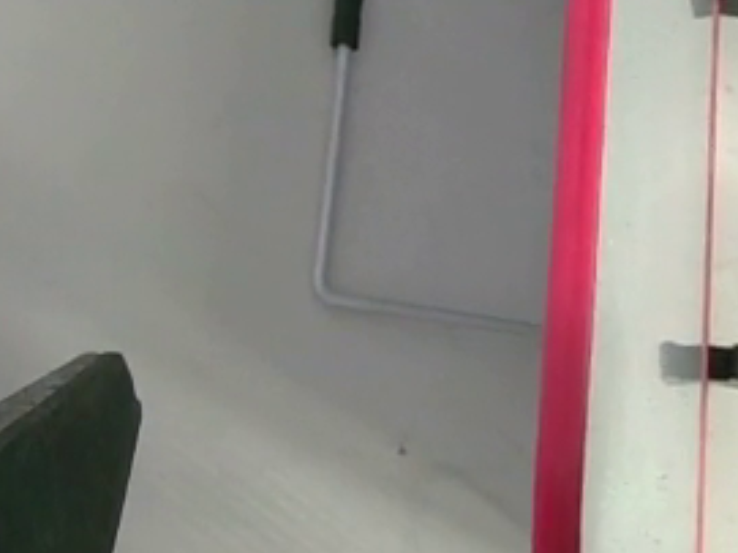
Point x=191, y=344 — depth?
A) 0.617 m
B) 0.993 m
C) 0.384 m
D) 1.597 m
C)
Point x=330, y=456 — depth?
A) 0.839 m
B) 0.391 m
B)
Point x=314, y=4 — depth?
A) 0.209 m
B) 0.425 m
B)
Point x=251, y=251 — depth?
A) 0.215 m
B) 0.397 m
B)
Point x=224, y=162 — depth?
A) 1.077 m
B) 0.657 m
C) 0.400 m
C)
